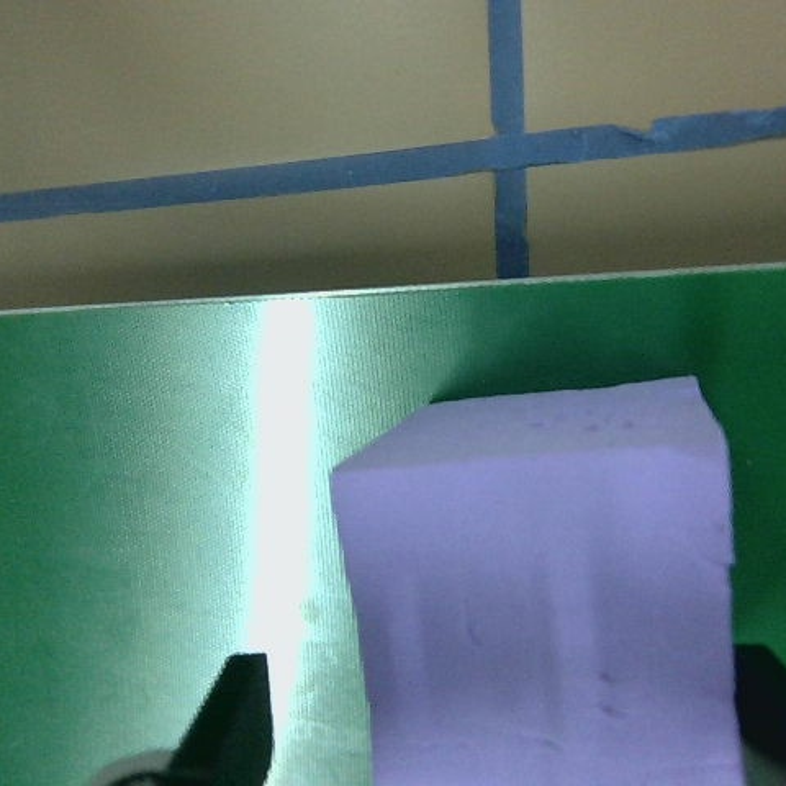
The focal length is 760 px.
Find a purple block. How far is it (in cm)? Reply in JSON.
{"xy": [536, 541], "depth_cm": 12.5}
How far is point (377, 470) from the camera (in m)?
0.129
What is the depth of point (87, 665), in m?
0.209
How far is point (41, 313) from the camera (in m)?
0.197
